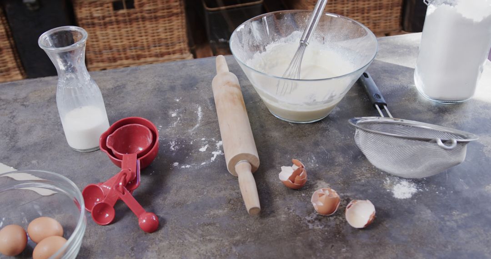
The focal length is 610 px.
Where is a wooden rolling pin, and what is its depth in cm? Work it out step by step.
Location: (237, 134)
Edges: (219, 56), (254, 214)
Size in the image = sqrt((254 - 219)^2 + (214 - 56)^2) = 162 px
Real size: about 26.8 cm
Distance from the camera = focal length * real size / size in the image = 610 * 26.8 / 162 = 100.9 cm
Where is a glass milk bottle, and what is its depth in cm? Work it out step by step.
Location: (75, 87)
Edges: (60, 27), (91, 150)
Size in the image = sqrt((91 - 60)^2 + (150 - 27)^2) = 127 px
Real size: about 21.7 cm
Distance from the camera = focal length * real size / size in the image = 610 * 21.7 / 127 = 104.2 cm
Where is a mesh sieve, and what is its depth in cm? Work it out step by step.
Location: (406, 141)
Edges: (349, 119), (461, 161)
Size in the image = sqrt((461 - 349)^2 + (161 - 119)^2) = 120 px
Real size: about 18.7 cm
Distance from the camera = focal length * real size / size in the image = 610 * 18.7 / 120 = 95.1 cm
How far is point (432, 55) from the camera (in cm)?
109.5
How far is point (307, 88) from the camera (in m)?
1.033
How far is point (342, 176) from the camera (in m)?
0.993
